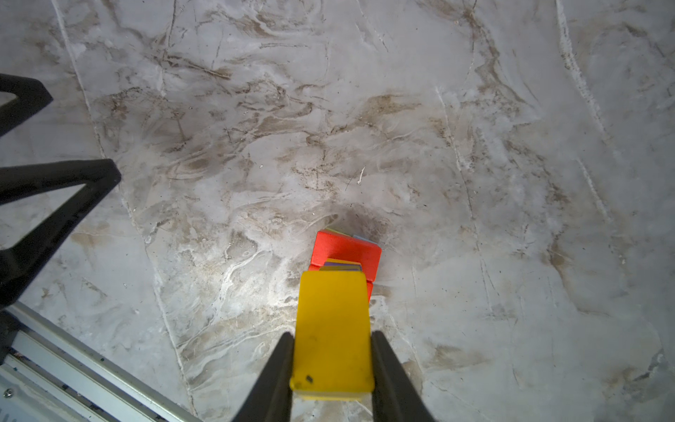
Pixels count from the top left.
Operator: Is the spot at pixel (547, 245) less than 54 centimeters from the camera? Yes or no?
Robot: yes
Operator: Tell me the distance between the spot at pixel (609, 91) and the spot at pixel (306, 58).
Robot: ~31.8 centimeters
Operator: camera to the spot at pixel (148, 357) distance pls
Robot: ~26.8 centimeters
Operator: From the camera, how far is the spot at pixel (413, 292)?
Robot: ~25.1 centimeters
